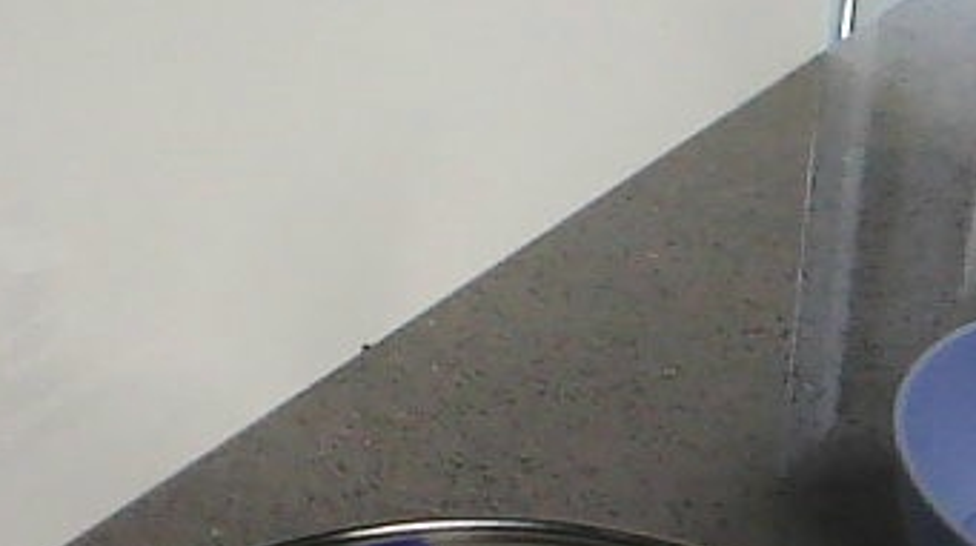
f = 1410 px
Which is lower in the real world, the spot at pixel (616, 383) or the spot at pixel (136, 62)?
spot at pixel (616, 383)

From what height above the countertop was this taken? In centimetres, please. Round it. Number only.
31

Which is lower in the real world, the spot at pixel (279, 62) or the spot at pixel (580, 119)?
spot at pixel (580, 119)

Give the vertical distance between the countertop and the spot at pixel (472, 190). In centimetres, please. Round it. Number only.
4

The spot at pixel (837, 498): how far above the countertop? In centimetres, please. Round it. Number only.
0

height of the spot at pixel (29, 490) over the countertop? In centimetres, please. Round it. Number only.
3

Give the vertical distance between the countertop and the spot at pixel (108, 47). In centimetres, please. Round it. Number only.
16

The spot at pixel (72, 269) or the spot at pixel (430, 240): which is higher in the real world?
spot at pixel (72, 269)

